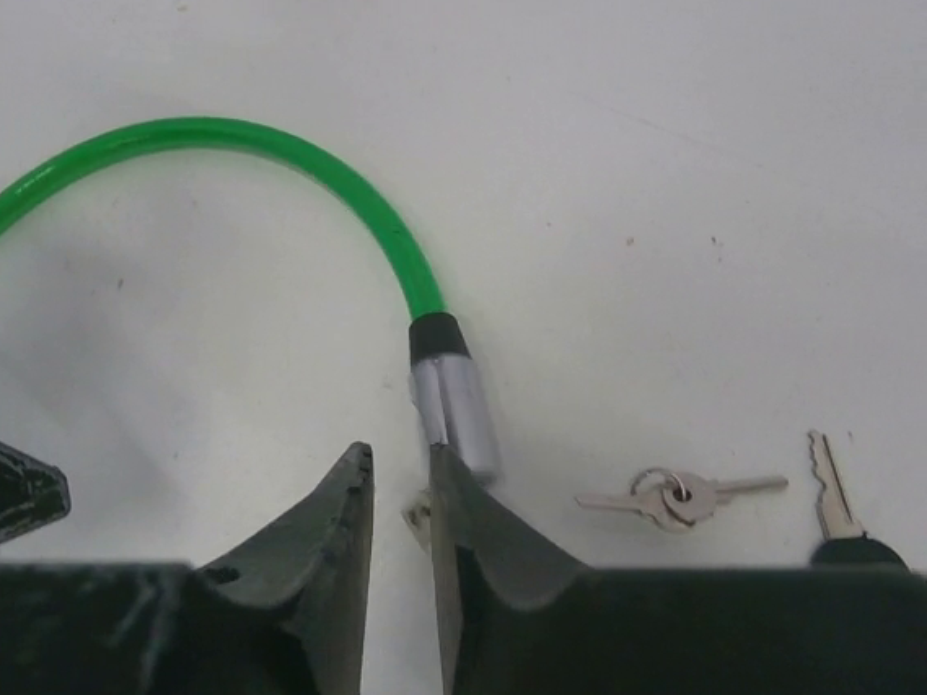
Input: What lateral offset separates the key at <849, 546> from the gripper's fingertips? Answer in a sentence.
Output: The side-to-side move that centers the gripper on the key at <849, 546> is 4.6 inches to the right.
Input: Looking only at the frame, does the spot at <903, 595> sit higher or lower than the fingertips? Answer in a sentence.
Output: In the frame, the spot at <903, 595> appears lower than the fingertips.
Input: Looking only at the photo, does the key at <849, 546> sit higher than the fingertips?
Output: No.
